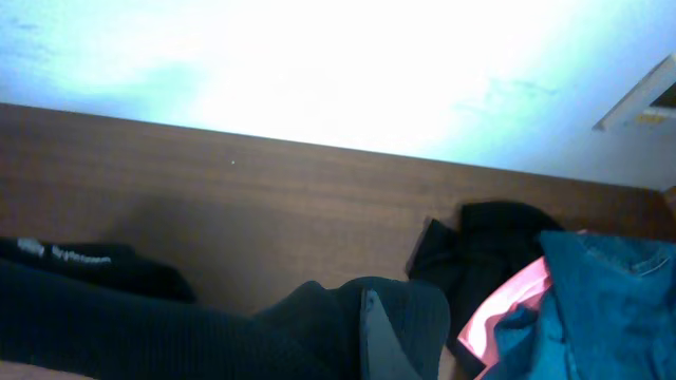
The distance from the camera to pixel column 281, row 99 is 22.0 inches.
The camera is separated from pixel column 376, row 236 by 21.4 inches.
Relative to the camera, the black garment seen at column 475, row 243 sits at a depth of 19.5 inches.
